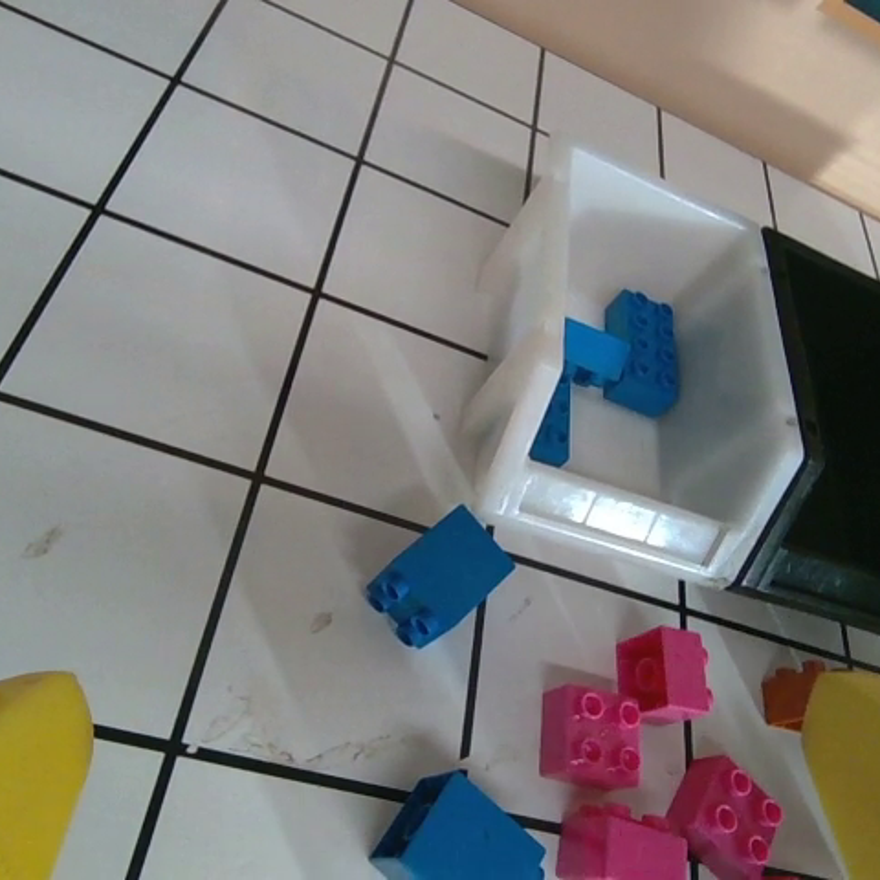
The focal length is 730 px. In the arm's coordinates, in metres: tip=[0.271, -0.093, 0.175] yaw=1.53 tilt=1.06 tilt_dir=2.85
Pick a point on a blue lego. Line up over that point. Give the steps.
Blue lego: pixel (448, 833)
Spot straight below the gripper: (224, 808)
Gap right in the picture ≈ 0.061 m
Gap up in the picture ≈ -0.007 m
Picture right, in the arm's axes = (cos(yaw), sin(yaw)) = (cos(1.53), sin(1.53)) = (0.041, 0.999)
Picture up, in the arm's axes = (-sin(yaw), cos(yaw)) = (-0.999, 0.041)
Move = gap right × picture right + gap up × picture up = 0.061 × (0.041, 0.999) + (-0.007) × (-0.999, 0.041) = (0.009, 0.061) m
Goal = tip + move = (0.271, -0.093) + (0.009, 0.061) = (0.280, -0.032) m
Distance to move = √(0.009² + 0.061²) = 0.062 m
Already lined up (within 0.02 m)? 0.062 ≥ 0.02, so no
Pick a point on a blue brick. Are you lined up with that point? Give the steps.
Blue brick: pixel (635, 319)
Spot straight below the gripper: (224, 808)
Gap right in the picture ≈ 0.170 m
Gap up in the picture ≈ 0.232 m
Picture right, in the arm's axes = (cos(yaw), sin(yaw)) = (cos(1.53), sin(1.53)) = (0.041, 0.999)
Picture up, in the arm's axes = (-sin(yaw), cos(yaw)) = (-0.999, 0.041)
Move = gap right × picture right + gap up × picture up = 0.170 × (0.041, 0.999) + 0.232 × (-0.999, 0.041) = (-0.225, 0.179) m
Goal = tip + move = (0.271, -0.093) + (-0.225, 0.179) = (0.046, 0.086) m
Distance to move = √((-0.225)² + 0.179²) = 0.288 m
Lined up (within 0.02 m)? 0.288 ≥ 0.02, so no
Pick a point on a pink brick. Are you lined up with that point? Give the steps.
Pink brick: pixel (591, 728)
Spot straight below the gripper: (224, 808)
Gap right in the picture ≈ 0.124 m
Gap up in the picture ≈ 0.029 m
Picture right, in the arm's axes = (cos(yaw), sin(yaw)) = (cos(1.53), sin(1.53)) = (0.041, 0.999)
Picture up, in the arm's axes = (-sin(yaw), cos(yaw)) = (-0.999, 0.041)
Move = gap right × picture right + gap up × picture up = 0.124 × (0.041, 0.999) + 0.029 × (-0.999, 0.041) = (-0.024, 0.125) m
Goal = tip + move = (0.271, -0.093) + (-0.024, 0.125) = (0.247, 0.032) m
Distance to move = √((-0.024)² + 0.125²) = 0.127 m
Lined up (within 0.02 m)? 0.127 ≥ 0.02, so no
